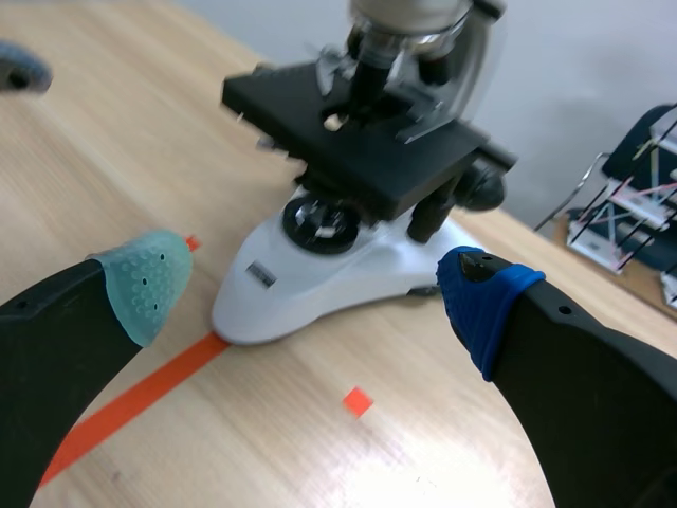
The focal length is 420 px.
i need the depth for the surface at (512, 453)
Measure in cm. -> approximately 34.4 cm
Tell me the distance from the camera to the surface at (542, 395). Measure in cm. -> approximately 8.7 cm
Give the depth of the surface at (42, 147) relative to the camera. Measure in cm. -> approximately 43.2 cm
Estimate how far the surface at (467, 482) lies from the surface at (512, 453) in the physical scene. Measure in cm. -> approximately 5.4 cm
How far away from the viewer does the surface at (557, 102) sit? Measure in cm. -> approximately 127.9 cm
